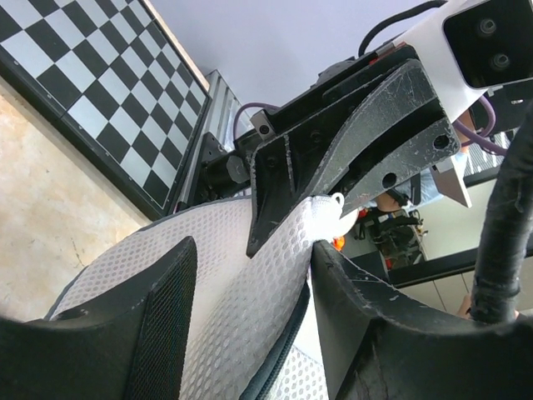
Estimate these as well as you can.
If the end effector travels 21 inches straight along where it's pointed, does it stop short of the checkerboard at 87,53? No.
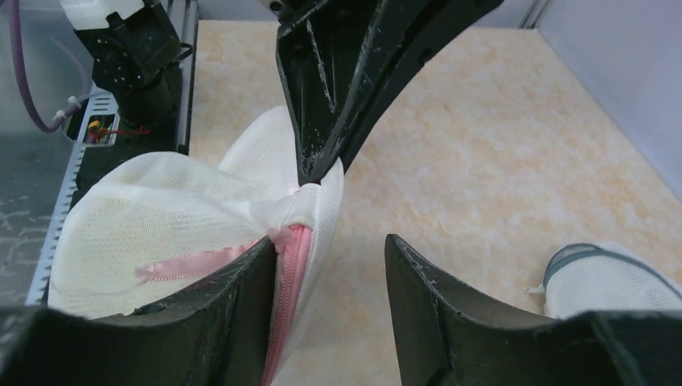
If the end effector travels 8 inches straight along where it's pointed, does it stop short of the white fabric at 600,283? No.
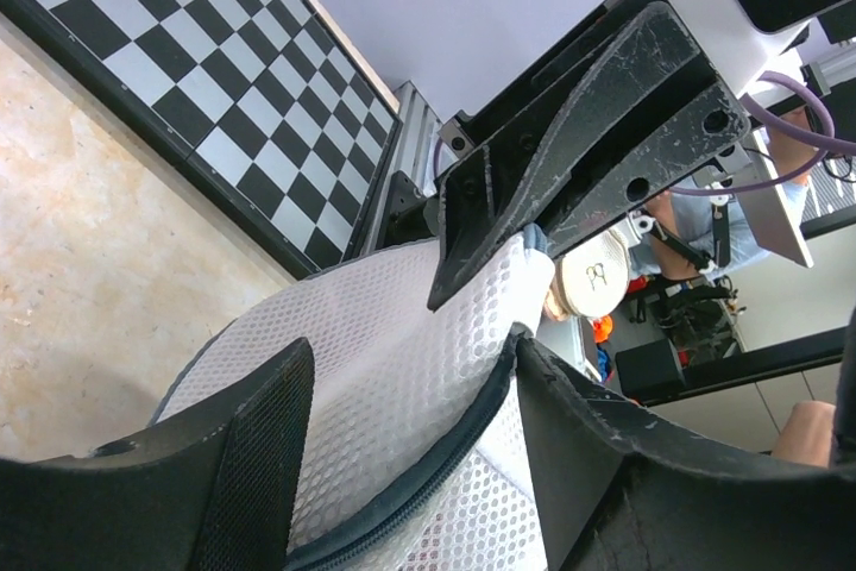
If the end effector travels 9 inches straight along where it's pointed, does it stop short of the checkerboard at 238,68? Yes.
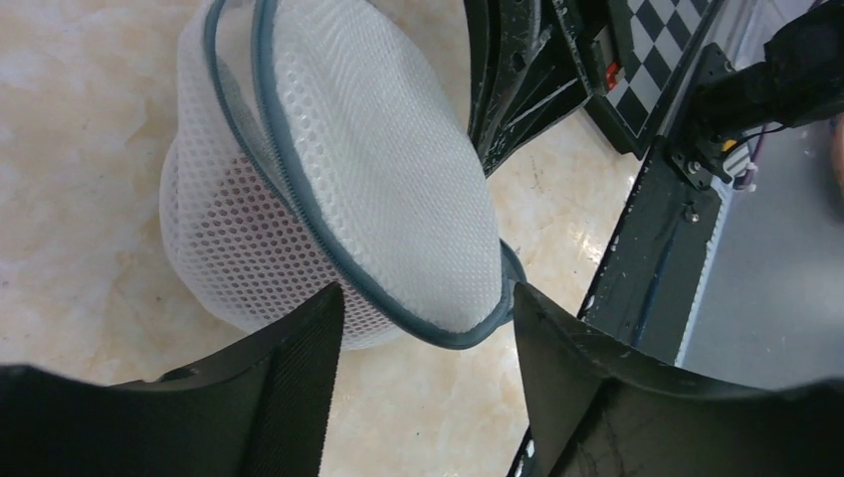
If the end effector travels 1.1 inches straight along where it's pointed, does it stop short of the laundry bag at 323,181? No.
